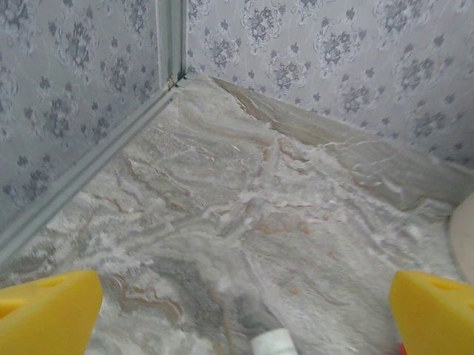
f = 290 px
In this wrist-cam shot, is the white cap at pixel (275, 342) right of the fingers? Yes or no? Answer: yes
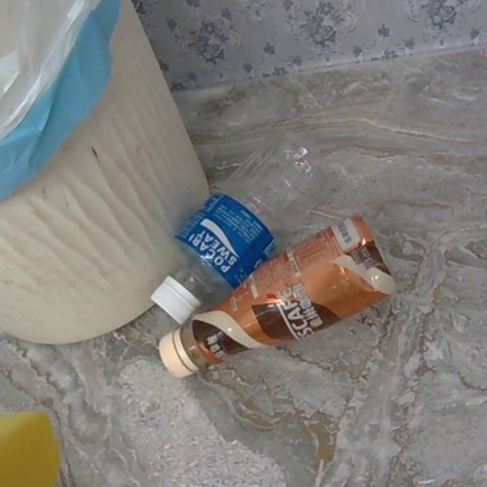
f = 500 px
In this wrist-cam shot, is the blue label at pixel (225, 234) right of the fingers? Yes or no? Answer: no
